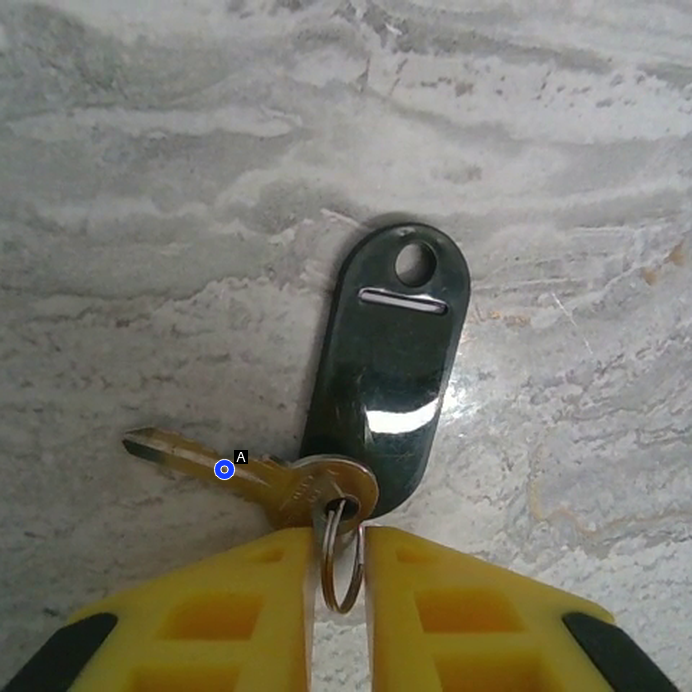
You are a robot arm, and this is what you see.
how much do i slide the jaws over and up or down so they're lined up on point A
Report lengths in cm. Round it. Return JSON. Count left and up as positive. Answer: {"left_cm": 2, "up_cm": 2}
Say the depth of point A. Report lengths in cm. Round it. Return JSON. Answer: {"estimate_cm": 8}
